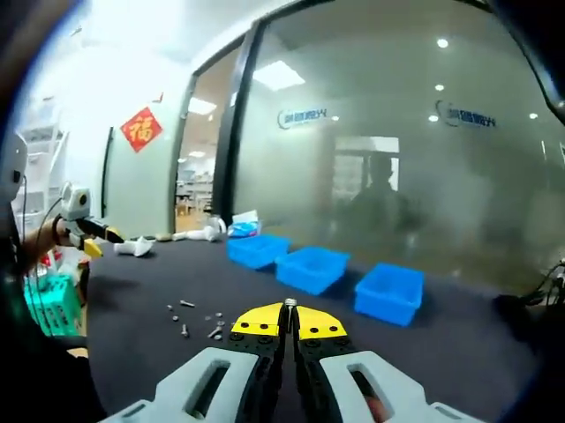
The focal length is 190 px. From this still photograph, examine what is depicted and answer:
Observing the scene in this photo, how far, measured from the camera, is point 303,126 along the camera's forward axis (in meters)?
0.692

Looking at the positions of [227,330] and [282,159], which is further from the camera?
[282,159]

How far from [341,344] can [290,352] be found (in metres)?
0.184

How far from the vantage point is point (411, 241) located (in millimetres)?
488

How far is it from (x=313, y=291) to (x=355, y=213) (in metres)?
0.334

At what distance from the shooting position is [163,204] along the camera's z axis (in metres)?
1.471

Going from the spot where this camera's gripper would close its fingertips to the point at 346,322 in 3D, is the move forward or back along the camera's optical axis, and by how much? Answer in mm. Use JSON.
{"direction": "forward", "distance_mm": 138}

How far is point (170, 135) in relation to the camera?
138.6 centimetres

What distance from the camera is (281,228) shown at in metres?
0.787

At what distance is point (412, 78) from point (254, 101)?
777 millimetres

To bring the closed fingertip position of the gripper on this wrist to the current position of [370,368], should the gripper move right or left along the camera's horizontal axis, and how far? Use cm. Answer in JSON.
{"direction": "right", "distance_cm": 1.6}

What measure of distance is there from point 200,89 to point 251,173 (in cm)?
135.9

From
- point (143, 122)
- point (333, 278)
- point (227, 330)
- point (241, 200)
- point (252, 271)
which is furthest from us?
point (143, 122)

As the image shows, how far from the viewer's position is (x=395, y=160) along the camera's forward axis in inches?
19.85

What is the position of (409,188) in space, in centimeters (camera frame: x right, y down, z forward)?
(35.9, -9.0, 48.5)

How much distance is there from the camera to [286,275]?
39.5 centimetres

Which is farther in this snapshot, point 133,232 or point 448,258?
point 133,232

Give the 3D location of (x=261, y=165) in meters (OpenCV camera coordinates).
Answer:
(-0.136, -0.243, 0.836)

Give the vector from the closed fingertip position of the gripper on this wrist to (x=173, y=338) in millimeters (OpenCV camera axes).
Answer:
(-171, 110, 49)

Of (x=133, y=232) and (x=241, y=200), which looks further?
(x=133, y=232)

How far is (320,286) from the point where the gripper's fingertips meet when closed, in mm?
245

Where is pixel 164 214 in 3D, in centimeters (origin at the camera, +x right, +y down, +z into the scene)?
(-120.5, -3.0, 148.9)

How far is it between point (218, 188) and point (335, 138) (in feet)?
2.161

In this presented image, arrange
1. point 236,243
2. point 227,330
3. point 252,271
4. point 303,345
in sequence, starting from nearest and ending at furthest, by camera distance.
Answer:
point 303,345 < point 227,330 < point 252,271 < point 236,243

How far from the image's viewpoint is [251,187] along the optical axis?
88.3 cm

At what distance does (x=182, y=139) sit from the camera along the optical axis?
4.902 ft

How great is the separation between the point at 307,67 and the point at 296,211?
2.217ft
